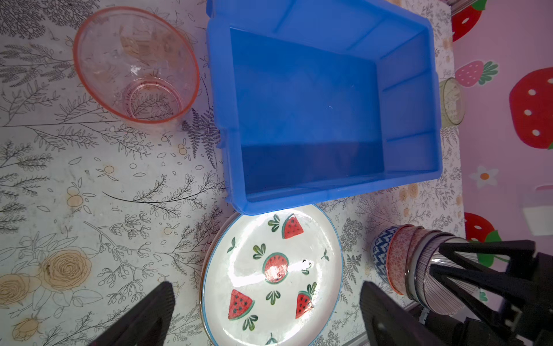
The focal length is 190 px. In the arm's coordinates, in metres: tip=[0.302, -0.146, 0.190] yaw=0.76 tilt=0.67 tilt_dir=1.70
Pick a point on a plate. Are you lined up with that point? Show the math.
Plate: pixel (271, 281)
Spot straight below the gripper: (209, 230)
Offset right in the image ≈ 0.079 m
Offset up in the image ≈ -0.067 m
Image right, in the arm's axes = (cos(yaw), sin(yaw)) = (cos(0.76), sin(0.76)) = (0.725, 0.689)
Image up, in the arm's axes = (-sin(yaw), cos(yaw)) = (-0.689, 0.725)
Move = offset right × image right + offset up × image up = 0.079 × (0.725, 0.689) + (-0.067) × (-0.689, 0.725) = (0.103, 0.006) m
New position = tip + move = (0.302, -0.146) + (0.103, 0.006) = (0.405, -0.140) m
Length of the move = √(0.103² + 0.006²) = 0.103 m
Lined up (within 0.02 m)? 0.103 ≥ 0.02, so no
